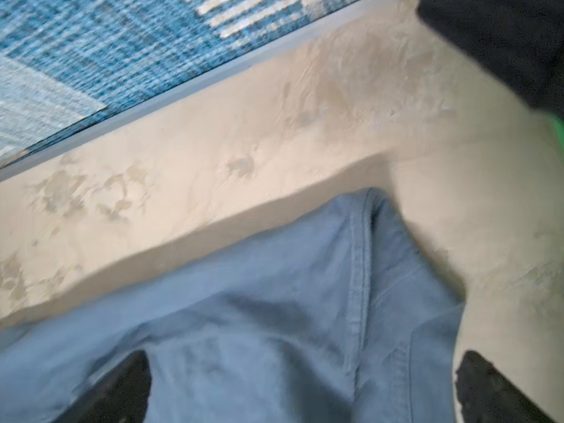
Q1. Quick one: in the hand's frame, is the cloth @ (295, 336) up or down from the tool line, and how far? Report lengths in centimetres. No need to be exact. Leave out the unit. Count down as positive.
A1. 8

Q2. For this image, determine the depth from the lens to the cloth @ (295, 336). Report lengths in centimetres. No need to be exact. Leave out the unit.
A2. 20

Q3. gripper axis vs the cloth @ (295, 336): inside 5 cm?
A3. No

